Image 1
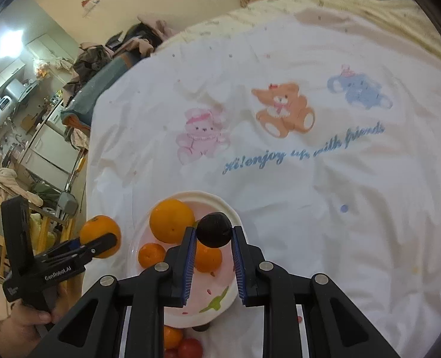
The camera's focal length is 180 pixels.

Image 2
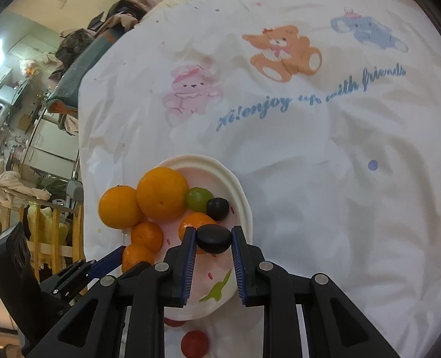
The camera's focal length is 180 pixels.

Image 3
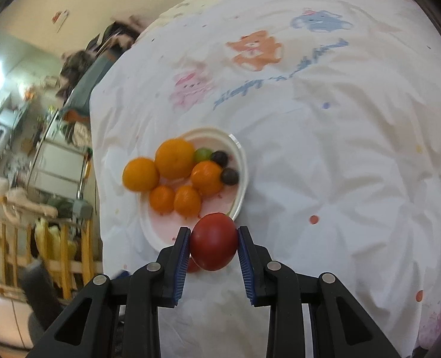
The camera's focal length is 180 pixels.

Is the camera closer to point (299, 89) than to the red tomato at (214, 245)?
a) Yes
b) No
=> b)
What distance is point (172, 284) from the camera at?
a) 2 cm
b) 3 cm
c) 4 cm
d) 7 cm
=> d)
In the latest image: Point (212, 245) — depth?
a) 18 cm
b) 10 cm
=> b)
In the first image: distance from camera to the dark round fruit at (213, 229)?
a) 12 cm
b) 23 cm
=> a)
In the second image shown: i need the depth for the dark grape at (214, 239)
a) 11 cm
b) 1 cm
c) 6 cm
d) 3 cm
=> a)
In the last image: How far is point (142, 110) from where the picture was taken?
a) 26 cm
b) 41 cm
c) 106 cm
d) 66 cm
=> b)
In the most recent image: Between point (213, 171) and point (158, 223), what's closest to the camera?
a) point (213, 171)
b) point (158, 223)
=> a)
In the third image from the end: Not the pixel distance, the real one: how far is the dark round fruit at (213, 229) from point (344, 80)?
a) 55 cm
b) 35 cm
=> b)
